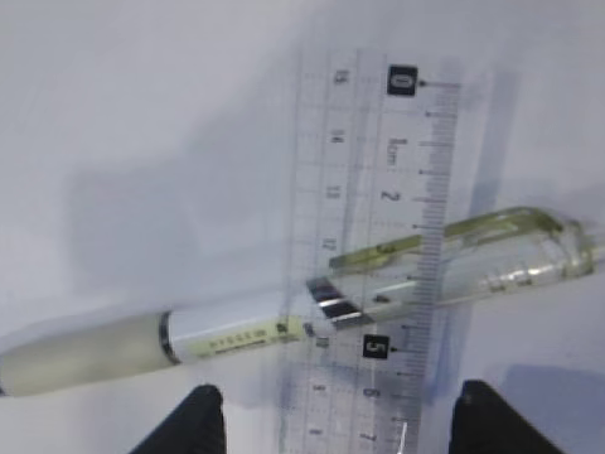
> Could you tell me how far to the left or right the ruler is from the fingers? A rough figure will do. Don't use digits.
Nine millimetres right.
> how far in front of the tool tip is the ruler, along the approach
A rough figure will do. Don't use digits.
Twenty-one millimetres.
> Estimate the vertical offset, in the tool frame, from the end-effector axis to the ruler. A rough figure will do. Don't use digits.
Fifty-two millimetres up.
